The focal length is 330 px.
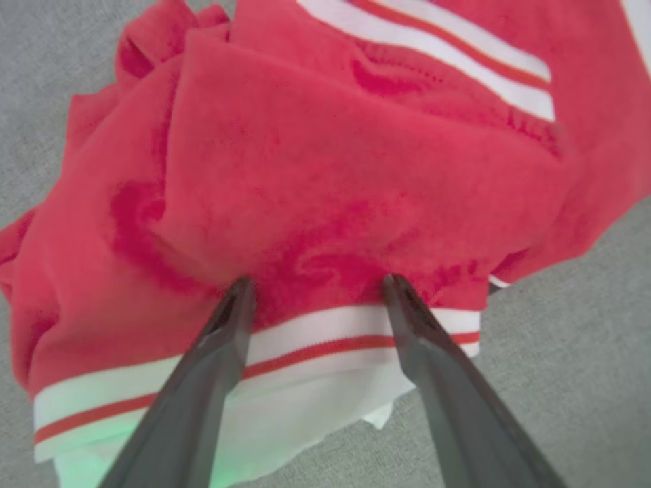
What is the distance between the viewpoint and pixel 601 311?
146mm

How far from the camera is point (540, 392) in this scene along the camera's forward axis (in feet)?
0.49

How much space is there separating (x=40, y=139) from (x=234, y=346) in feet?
0.44

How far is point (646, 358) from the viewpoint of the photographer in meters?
0.15

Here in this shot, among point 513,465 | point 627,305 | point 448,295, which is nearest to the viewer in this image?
point 513,465

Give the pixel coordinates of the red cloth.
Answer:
[330, 156]

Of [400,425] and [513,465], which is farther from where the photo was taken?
[400,425]

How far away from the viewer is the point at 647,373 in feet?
0.49

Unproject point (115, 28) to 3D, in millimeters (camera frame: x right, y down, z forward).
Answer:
(-86, -89, 129)

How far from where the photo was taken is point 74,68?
0.13 metres

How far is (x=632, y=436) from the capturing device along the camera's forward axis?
156mm

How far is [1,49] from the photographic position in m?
0.13

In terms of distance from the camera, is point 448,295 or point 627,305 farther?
point 627,305

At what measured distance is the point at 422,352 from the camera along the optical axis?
0.07m

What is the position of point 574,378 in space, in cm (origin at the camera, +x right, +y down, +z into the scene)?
(11.4, 6.2, 15.0)

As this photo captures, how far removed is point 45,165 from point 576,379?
0.25 m

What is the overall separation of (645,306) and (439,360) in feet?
0.46

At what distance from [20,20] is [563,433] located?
0.31m
